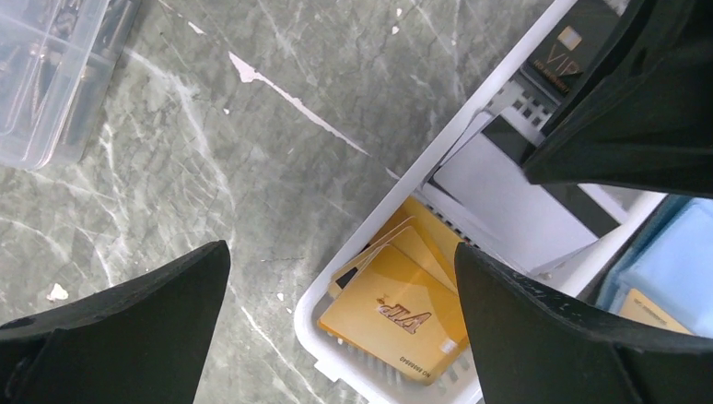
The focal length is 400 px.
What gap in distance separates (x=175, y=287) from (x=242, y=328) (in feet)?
0.494

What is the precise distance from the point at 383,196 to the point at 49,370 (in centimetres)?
19.2

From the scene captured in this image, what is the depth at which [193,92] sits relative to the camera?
0.236 meters

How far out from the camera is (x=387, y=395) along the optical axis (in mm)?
207

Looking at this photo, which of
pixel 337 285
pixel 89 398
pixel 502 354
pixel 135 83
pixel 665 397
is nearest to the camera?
pixel 665 397

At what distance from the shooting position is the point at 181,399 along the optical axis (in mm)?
110

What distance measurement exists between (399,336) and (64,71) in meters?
0.222

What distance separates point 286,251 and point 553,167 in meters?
0.153

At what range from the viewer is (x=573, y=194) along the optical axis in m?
0.207

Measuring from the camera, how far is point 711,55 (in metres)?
0.117

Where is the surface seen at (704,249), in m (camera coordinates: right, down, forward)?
(0.204, 0.028, 0.231)

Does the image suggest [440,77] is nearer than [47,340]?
No

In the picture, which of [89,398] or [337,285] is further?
[337,285]

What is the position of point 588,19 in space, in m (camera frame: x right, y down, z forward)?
(0.126, -0.099, 0.216)

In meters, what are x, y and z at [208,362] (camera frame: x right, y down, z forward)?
(-0.092, 0.100, 0.246)

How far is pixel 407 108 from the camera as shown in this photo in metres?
0.238

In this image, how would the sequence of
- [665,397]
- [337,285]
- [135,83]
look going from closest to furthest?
[665,397]
[337,285]
[135,83]

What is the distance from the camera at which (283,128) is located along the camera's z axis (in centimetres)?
23.8

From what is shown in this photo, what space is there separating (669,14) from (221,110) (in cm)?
21.0

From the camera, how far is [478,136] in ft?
0.695

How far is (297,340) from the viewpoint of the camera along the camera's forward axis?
0.246 meters

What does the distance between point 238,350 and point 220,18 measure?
0.658 ft

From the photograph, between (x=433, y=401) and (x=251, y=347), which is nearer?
(x=433, y=401)
